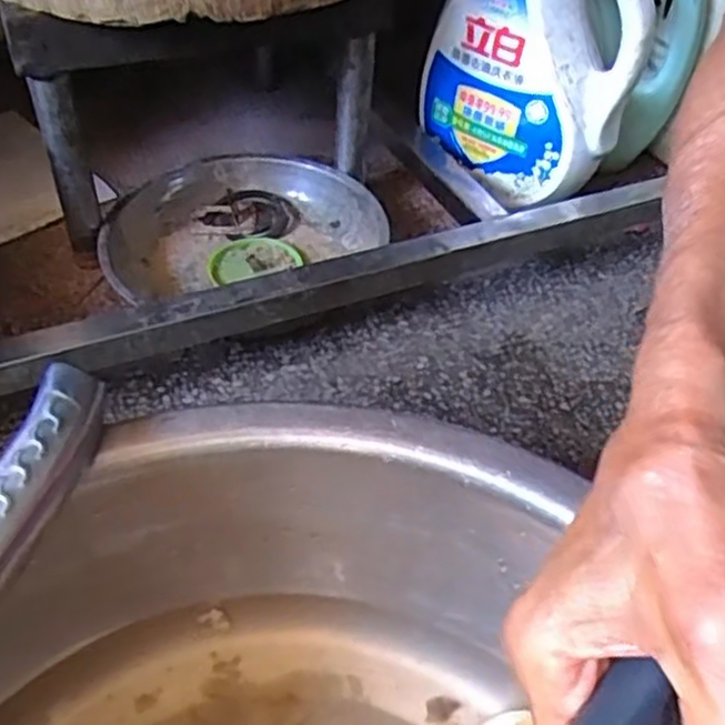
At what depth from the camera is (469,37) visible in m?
0.620

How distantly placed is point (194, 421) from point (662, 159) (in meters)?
0.595

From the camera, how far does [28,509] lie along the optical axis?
299 millimetres

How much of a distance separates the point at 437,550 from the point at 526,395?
7.77 inches

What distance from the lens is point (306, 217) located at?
667mm

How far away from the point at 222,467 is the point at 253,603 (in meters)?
0.081

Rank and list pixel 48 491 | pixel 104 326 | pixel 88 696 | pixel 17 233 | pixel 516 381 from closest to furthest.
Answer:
pixel 48 491, pixel 88 696, pixel 104 326, pixel 516 381, pixel 17 233

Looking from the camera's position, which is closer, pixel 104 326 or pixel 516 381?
pixel 104 326

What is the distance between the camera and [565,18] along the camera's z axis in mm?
584

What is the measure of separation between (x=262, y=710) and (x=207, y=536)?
0.086 m

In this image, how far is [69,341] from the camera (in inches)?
18.11

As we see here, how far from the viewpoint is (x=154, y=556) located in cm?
37.9

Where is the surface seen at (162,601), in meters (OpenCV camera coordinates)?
(-0.098, 0.116, 0.389)

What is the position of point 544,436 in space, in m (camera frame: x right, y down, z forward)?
(0.120, 0.048, 0.523)

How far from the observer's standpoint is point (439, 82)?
668 mm

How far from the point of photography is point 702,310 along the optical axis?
239 mm

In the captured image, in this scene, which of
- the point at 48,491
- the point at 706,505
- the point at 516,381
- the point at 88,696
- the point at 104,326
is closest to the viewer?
the point at 706,505

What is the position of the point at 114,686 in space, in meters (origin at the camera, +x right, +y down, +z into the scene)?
(-0.117, 0.153, 0.380)

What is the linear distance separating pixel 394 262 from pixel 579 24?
0.249 m

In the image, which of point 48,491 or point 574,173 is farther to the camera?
point 574,173

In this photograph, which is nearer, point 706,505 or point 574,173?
point 706,505

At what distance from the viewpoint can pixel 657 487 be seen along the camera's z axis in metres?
0.205

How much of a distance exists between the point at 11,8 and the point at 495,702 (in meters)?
0.477
